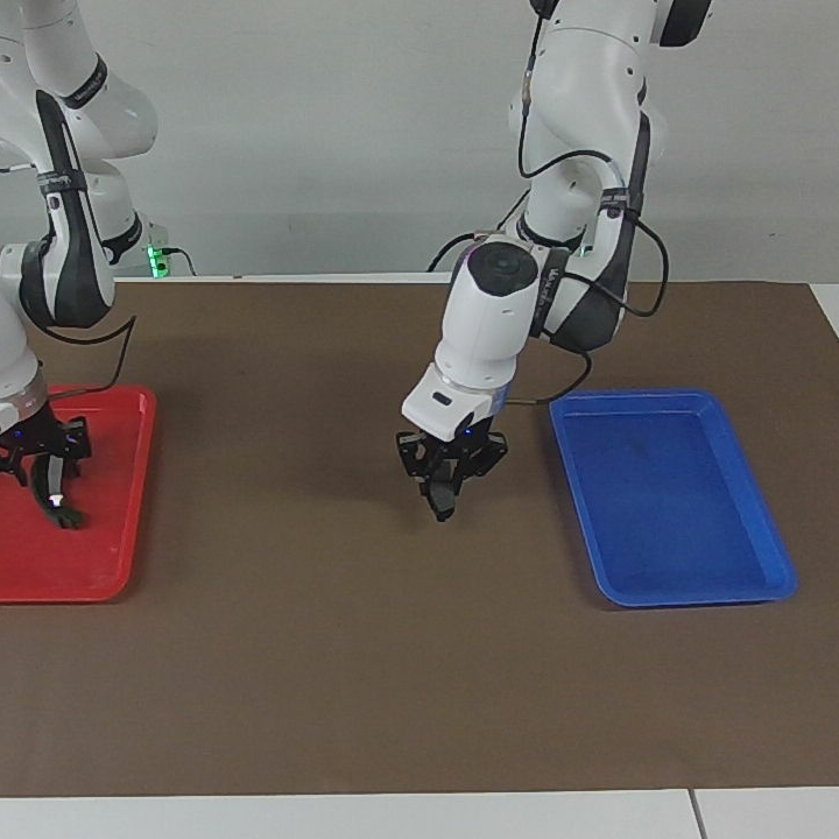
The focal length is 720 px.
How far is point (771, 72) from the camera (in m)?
1.63
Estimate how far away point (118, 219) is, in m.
1.25
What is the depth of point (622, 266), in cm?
74.3
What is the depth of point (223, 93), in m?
1.62
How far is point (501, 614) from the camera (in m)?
0.91
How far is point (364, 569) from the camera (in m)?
0.94
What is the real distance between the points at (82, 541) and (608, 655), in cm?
68.9
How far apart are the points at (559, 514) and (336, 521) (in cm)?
31.0
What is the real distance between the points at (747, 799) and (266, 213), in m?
1.60
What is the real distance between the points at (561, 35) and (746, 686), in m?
0.78
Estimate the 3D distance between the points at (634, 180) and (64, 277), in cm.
62.0
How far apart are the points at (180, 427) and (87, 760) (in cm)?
45.6
